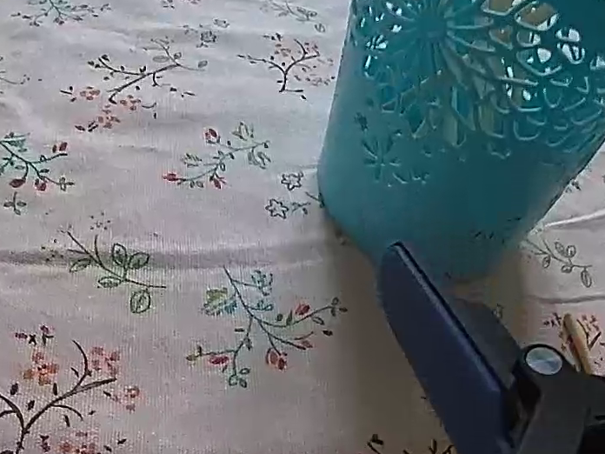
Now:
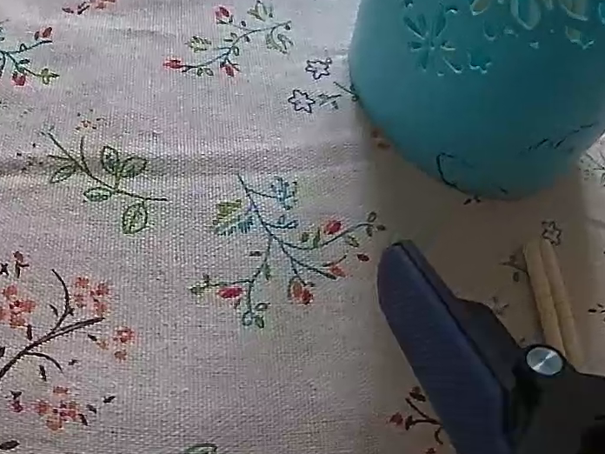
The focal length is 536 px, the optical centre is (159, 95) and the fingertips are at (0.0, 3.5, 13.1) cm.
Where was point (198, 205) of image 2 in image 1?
[192, 291]
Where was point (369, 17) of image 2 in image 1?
[334, 139]
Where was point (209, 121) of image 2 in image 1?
[200, 223]
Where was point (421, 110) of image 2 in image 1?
[376, 212]
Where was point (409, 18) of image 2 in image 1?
[365, 140]
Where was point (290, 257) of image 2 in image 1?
[268, 332]
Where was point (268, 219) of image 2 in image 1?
[249, 303]
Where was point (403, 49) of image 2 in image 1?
[360, 164]
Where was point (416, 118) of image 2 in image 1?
[372, 219]
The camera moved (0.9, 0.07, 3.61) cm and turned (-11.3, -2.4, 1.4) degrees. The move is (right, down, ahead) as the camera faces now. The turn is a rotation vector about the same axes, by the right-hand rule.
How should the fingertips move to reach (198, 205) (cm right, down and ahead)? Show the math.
Match in image 1: (192, 291)
Lens distortion: too large to triangulate
Depth ≈ 14.8 cm
Right of the camera = (x - centre x) · depth / focal length = (198 - 159) · 14.8 / 536 = 1.1 cm
Down from the camera = (y - centre y) · depth / focal length = (205 - 95) · 14.8 / 536 = 3.0 cm
Offset = (right, down, depth) - fingertips = (1.1, 3.0, 14.8) - (0.0, 3.5, 13.1) = (1.1, -0.5, 1.7) cm
Would closing now pinch that exact spot? no
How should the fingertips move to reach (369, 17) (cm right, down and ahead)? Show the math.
Match in image 1: (334, 139)
Lens distortion: too large to triangulate
Depth ≈ 16.0 cm
Right of the camera ≈ 6.7 cm
Down from the camera ≈ -2.5 cm
Offset = (right, down, depth) - fingertips = (6.7, -2.5, 16.0) - (0.0, 3.5, 13.1) = (6.7, -6.0, 2.9) cm
Would closing now pinch that exact spot? no
